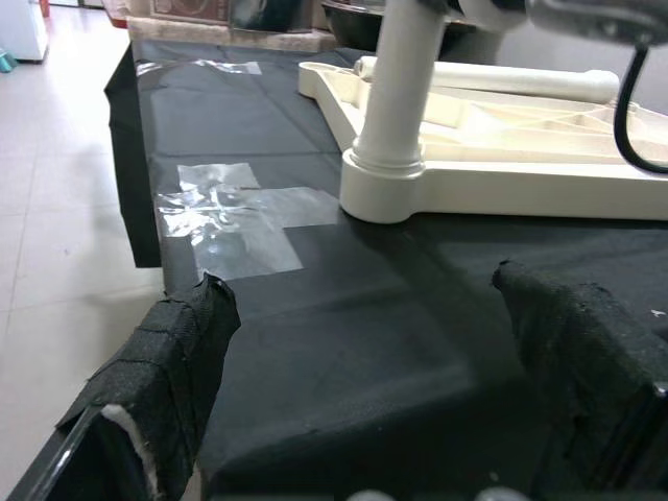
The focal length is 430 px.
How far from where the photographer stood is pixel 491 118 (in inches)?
17.20

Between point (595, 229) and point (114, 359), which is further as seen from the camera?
point (595, 229)

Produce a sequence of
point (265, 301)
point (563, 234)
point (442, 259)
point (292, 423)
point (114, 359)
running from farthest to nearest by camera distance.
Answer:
point (563, 234)
point (442, 259)
point (265, 301)
point (292, 423)
point (114, 359)

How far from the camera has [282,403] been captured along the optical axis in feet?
0.48

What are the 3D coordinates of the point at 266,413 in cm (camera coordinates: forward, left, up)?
(14.3, 2.3, -5.7)

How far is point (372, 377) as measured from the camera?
161mm

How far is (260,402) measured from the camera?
147mm

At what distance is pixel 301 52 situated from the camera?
29.57 inches

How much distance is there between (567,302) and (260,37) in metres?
1.14

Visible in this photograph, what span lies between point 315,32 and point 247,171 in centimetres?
96.3

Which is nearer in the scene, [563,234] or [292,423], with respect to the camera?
[292,423]

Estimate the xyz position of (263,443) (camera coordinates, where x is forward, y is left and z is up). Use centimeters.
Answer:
(13.8, 2.3, -6.5)

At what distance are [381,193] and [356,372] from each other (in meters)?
0.12

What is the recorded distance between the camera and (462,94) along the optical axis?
0.51m

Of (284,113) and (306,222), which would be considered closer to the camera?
(306,222)

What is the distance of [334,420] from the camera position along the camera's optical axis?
144mm

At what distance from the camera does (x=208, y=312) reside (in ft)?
0.28

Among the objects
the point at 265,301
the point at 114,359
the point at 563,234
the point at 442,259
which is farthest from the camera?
the point at 563,234

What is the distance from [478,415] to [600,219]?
22.0 centimetres

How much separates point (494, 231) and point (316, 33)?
1.02 m

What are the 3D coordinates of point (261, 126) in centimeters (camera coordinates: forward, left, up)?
(39.2, 6.8, 11.1)

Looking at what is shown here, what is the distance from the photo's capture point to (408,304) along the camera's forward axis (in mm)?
200
